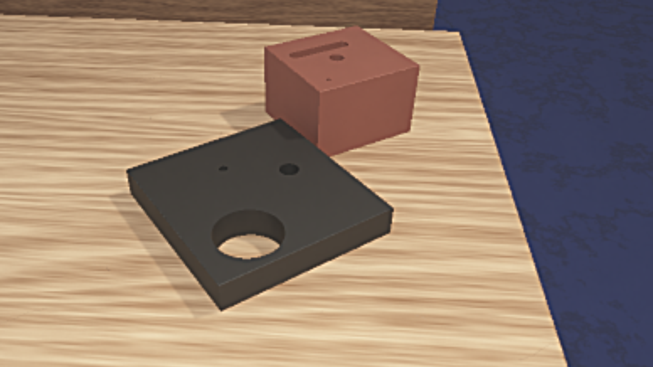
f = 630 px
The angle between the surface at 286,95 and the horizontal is 90°.
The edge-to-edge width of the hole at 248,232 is 5 centimetres.
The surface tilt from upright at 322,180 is 90°.
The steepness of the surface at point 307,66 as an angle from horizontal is 3°.
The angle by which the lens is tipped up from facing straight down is 54°.
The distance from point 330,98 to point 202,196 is 14 centimetres.
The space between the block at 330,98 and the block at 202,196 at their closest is 1 centimetre.
